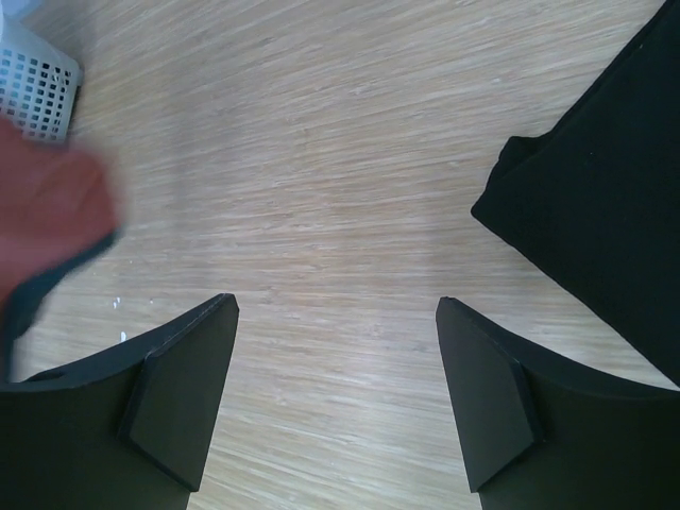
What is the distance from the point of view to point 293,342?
1.136ft

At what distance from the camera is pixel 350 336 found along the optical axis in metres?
0.318

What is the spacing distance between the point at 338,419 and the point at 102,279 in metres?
0.358

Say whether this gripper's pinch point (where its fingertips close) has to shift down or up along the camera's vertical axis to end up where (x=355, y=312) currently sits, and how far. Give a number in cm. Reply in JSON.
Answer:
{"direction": "down", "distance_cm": 2.6}

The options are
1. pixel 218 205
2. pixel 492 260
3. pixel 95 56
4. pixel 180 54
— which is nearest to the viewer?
pixel 492 260

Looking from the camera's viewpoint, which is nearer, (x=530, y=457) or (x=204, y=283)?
(x=530, y=457)

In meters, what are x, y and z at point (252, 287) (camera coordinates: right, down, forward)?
(-0.080, 0.029, 0.373)

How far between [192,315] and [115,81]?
500 mm

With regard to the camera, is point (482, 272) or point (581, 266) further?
point (482, 272)

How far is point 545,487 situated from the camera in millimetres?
74

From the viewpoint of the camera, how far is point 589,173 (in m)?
0.229

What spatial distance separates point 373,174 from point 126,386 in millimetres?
256

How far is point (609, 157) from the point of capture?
8.81 inches

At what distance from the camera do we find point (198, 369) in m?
0.110

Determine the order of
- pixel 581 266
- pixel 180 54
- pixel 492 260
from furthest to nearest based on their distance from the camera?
pixel 180 54
pixel 492 260
pixel 581 266

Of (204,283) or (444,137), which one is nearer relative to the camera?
(444,137)

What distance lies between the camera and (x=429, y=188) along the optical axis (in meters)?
0.286

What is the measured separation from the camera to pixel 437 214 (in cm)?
28.3

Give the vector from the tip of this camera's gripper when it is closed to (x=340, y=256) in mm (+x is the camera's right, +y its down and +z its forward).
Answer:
(2, -16, 174)

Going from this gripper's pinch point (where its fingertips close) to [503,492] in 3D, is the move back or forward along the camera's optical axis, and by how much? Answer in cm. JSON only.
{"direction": "back", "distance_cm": 6.0}

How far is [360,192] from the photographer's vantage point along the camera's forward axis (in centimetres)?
31.5

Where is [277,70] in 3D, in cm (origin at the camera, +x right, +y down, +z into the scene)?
(-5.6, -16.0, 36.1)

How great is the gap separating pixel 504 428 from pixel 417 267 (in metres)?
0.204

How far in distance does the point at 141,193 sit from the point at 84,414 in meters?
0.454

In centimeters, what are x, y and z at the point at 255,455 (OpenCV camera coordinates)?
(-7.7, 17.9, 36.8)

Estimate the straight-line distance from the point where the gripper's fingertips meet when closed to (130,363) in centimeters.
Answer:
7.8

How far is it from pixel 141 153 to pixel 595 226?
44.9cm
